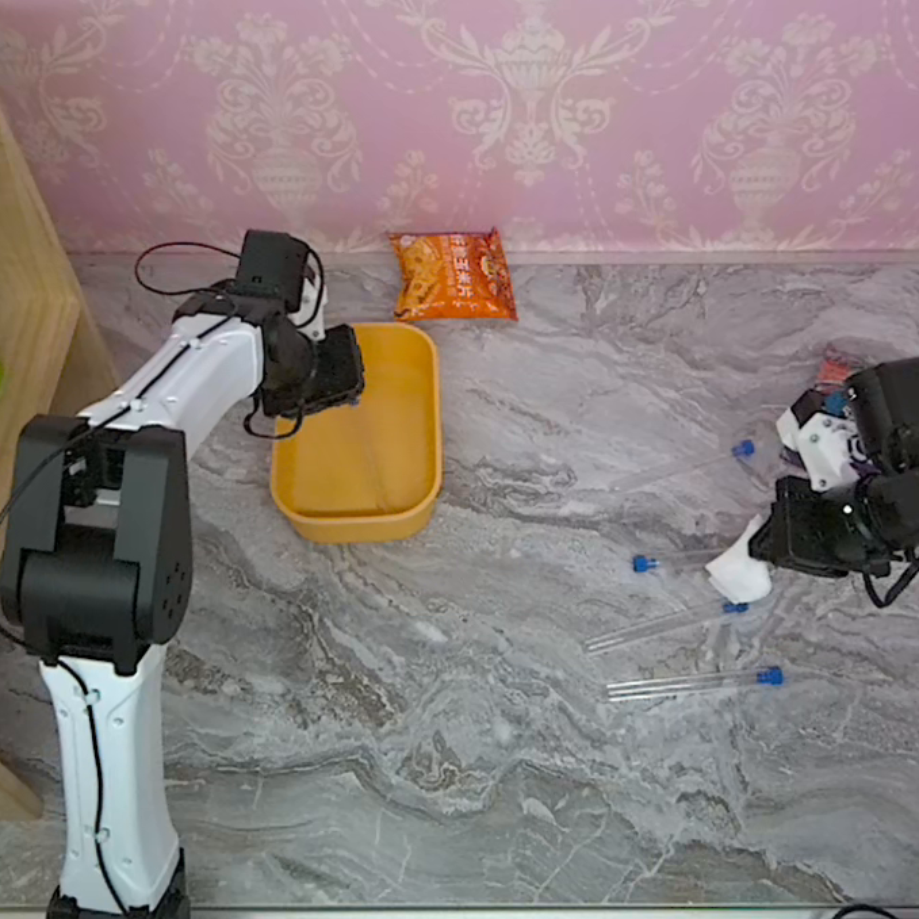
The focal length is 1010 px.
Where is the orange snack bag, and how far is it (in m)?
(440, 274), 1.162 m
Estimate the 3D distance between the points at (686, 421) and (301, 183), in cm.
52.0
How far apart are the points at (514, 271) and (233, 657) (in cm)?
56.1
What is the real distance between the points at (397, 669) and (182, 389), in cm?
39.2
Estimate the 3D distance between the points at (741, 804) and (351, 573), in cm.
40.0
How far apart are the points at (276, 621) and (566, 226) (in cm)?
58.1
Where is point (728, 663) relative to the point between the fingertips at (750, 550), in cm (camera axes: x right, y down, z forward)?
-0.6, 11.2, 4.8
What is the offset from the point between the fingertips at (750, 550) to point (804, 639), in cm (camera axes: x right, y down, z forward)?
6.8, 9.5, 6.4
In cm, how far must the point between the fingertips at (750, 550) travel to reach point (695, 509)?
15.4
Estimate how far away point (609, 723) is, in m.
0.877
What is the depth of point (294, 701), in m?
0.890
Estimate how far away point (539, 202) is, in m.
1.200
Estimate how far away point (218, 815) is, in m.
0.832
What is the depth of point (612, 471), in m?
1.046
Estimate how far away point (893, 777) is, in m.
0.849
